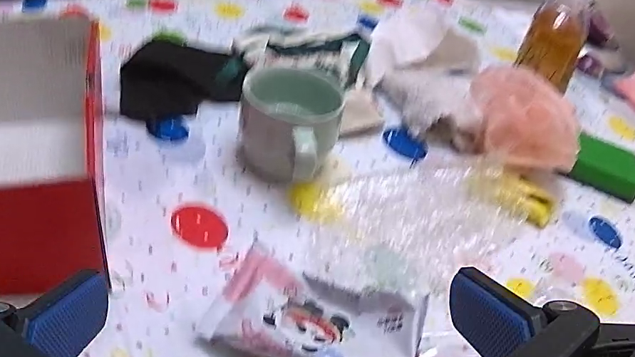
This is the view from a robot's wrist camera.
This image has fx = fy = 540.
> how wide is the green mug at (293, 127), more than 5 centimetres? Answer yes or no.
yes
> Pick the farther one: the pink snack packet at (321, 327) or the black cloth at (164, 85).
the black cloth
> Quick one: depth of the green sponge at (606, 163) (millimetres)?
507 millimetres
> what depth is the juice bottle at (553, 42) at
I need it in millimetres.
496 millimetres
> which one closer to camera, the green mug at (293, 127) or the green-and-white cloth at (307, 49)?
the green mug
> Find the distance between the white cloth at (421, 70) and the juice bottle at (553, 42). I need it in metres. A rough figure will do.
0.17 metres
